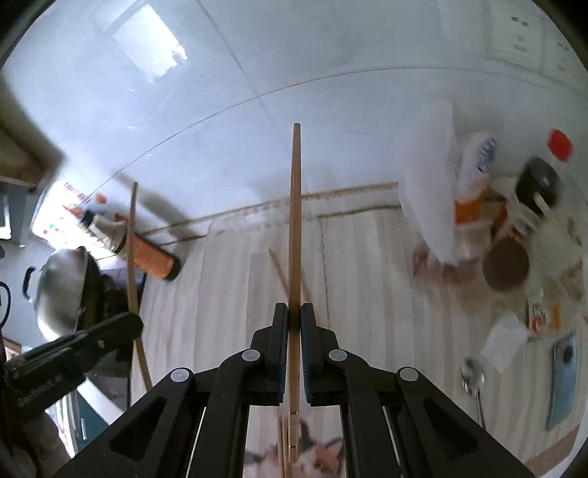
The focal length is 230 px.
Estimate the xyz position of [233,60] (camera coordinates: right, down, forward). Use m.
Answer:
(-0.056, -0.166, 0.162)

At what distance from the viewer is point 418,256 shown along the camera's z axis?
0.281 meters

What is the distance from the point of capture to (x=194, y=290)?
0.392m

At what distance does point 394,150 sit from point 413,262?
0.493 feet

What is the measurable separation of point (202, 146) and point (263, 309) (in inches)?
9.56

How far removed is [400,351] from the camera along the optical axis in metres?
0.240

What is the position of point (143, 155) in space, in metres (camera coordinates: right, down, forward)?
(-0.212, -0.121, 0.261)

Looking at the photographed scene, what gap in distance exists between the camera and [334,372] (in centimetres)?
6.6

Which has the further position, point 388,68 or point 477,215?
point 477,215

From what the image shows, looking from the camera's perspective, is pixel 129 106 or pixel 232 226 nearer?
pixel 129 106

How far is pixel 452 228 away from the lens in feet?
0.638

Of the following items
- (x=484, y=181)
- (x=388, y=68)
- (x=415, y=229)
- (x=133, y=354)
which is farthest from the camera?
(x=133, y=354)

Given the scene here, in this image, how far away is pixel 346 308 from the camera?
29.0 centimetres

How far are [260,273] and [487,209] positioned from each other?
13.08 inches

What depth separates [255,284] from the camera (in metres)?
0.354

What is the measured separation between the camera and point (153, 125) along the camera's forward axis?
0.219m

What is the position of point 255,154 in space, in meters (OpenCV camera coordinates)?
(-0.048, -0.107, 0.275)

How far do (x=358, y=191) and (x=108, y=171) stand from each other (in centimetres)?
40.2

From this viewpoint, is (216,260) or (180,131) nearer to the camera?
(180,131)

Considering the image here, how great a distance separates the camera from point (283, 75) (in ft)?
0.587

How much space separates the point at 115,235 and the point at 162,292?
170 millimetres

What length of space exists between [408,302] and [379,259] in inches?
2.87

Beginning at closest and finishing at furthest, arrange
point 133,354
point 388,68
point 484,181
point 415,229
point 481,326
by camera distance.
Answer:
point 388,68
point 484,181
point 481,326
point 415,229
point 133,354
